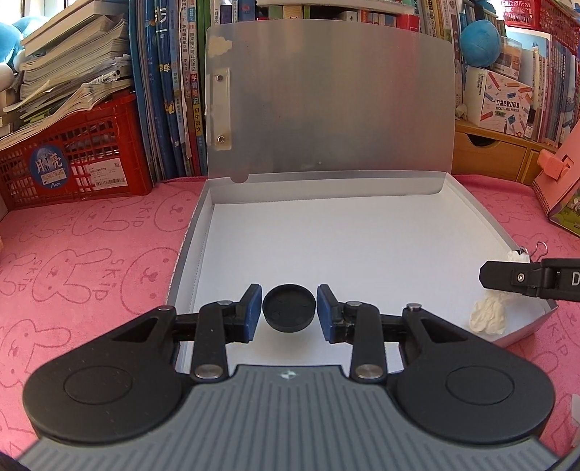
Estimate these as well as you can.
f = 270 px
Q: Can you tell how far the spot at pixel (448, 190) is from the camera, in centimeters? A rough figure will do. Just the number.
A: 30
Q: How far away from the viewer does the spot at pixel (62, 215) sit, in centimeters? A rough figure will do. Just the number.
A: 30
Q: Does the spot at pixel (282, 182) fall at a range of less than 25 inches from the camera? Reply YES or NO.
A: YES
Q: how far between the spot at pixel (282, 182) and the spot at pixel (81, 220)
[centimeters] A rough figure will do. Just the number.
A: 28
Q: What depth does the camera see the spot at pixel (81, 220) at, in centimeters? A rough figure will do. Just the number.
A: 29
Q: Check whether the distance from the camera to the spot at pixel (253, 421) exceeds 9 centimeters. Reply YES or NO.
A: NO
